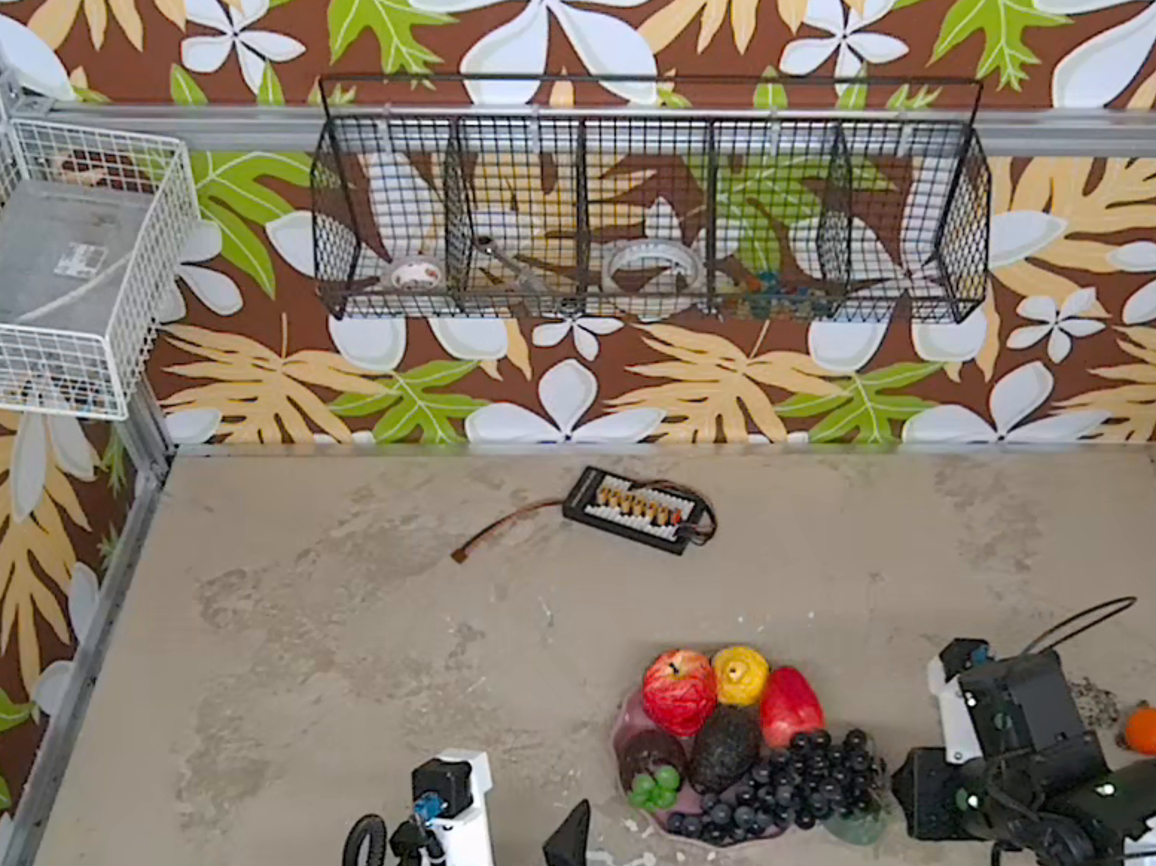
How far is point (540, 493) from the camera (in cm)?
119.3
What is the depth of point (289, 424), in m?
1.24
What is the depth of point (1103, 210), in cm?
102.7
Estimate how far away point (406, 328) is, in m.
1.14
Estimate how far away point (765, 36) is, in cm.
89.3
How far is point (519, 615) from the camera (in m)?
1.09
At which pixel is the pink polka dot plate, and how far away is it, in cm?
(655, 814), 92.6 cm
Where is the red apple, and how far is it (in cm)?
(677, 691), 94.3 cm
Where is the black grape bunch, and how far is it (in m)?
(749, 810), 0.905 m
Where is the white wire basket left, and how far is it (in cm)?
(31, 262), 86.9 cm
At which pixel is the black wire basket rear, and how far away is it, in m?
(589, 200), 0.985 m
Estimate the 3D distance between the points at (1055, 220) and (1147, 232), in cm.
9.0
